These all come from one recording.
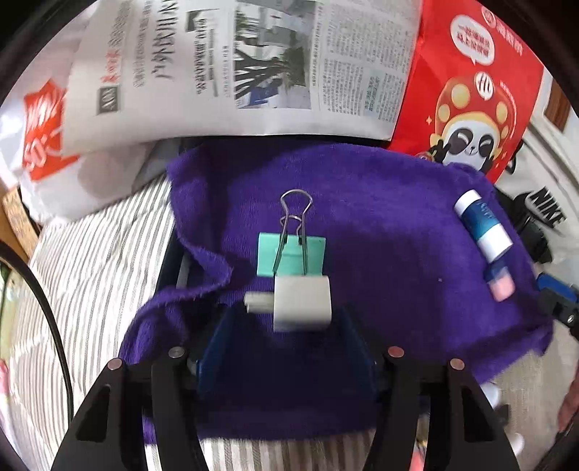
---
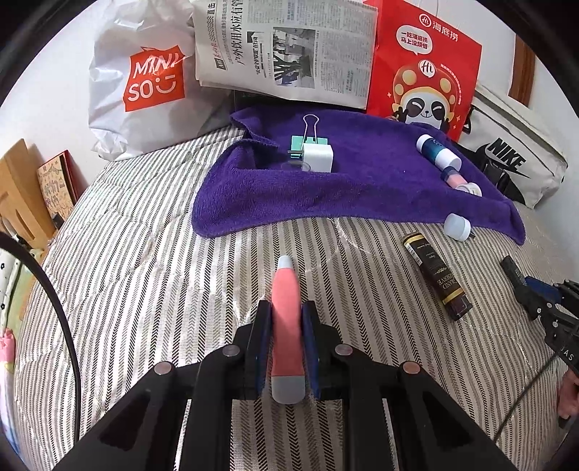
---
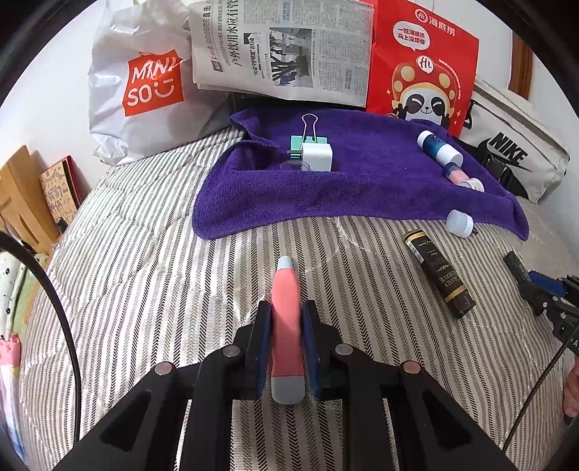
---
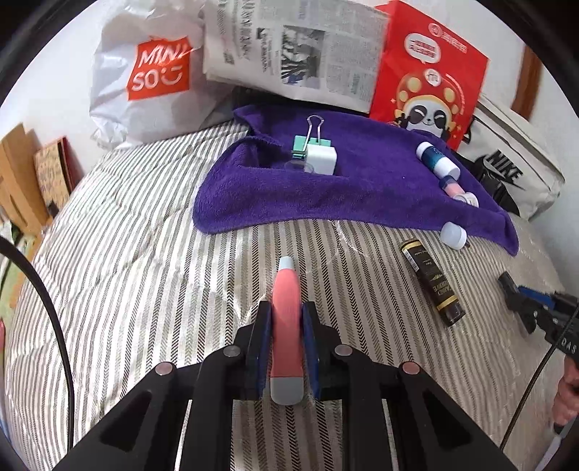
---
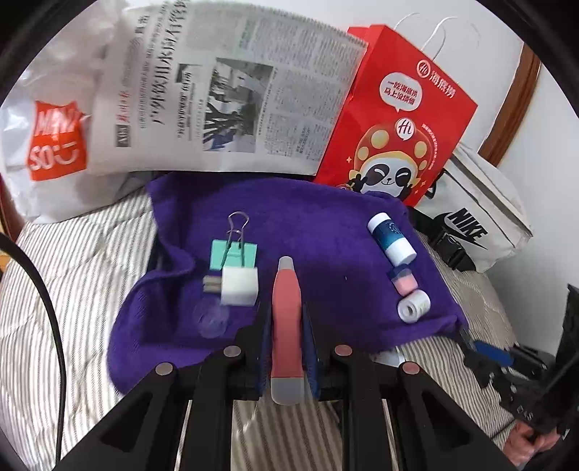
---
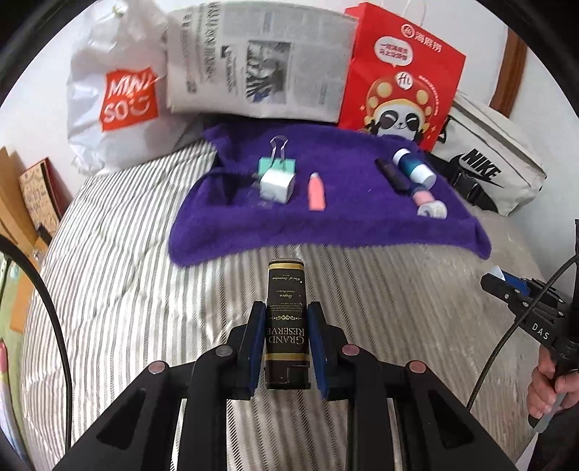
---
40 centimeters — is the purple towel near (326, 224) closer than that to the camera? Yes
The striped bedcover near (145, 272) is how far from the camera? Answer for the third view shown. 14.4 centimeters
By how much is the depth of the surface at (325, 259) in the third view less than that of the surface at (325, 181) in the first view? 3.8 centimeters
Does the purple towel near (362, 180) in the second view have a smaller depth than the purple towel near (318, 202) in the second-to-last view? Yes
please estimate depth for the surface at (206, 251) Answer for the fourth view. 15.1 centimeters
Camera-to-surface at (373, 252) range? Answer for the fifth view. 28.1 centimeters
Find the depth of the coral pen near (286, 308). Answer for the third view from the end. 11.6 centimeters
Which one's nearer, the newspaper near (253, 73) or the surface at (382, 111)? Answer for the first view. The newspaper near (253, 73)
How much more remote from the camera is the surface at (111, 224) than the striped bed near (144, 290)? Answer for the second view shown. 4.2 centimeters
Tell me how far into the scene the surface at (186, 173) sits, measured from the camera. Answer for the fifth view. 22.0 centimeters
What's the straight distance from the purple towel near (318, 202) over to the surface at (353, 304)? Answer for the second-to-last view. 14.3 centimeters
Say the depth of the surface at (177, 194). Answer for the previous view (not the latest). 20.8 centimeters
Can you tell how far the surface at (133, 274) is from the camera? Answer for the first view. 14.1 centimeters
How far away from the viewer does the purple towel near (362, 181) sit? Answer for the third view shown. 15.6 centimeters
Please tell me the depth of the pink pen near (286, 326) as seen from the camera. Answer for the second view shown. 11.0 centimeters
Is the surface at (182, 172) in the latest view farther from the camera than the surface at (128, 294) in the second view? Yes
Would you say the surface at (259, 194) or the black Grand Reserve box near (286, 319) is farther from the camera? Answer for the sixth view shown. The surface at (259, 194)
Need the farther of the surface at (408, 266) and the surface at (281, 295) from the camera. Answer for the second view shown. The surface at (408, 266)
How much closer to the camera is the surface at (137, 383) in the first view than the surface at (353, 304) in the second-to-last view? 16.0 centimeters
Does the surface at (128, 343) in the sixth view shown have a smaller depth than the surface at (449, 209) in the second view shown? Yes
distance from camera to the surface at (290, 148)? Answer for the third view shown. 24.6 centimeters
